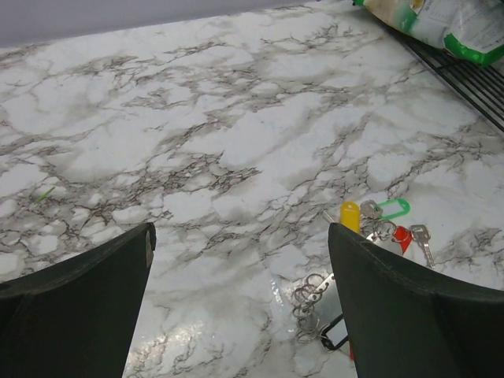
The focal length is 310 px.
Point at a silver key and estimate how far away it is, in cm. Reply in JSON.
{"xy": [370, 209], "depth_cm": 38.2}
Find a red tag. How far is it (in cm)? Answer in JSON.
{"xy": [403, 235], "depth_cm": 36.8}
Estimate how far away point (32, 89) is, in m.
0.44
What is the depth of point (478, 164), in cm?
42.8
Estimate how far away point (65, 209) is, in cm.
35.4
